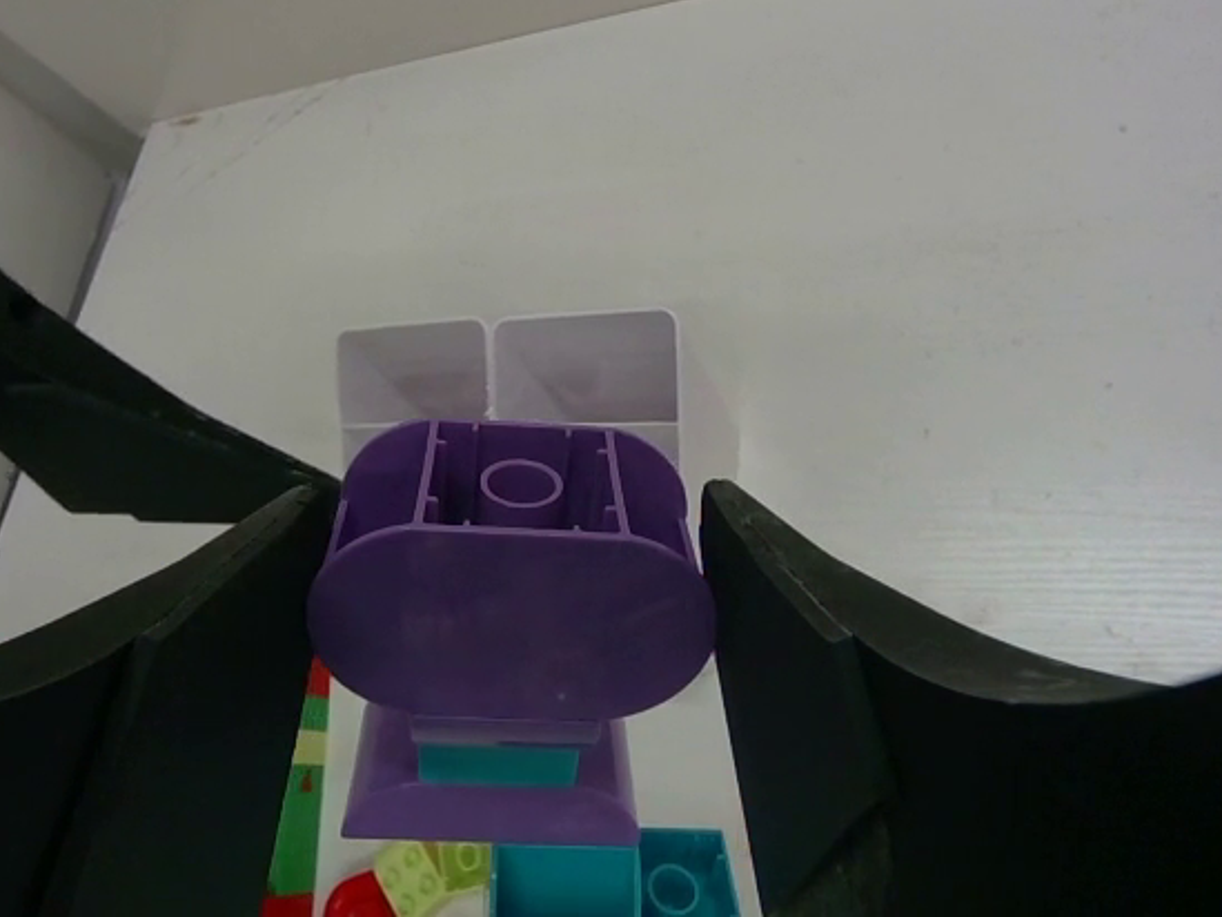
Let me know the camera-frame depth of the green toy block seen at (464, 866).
about 44.9 centimeters

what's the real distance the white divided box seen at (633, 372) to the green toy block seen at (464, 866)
about 26.9 centimeters

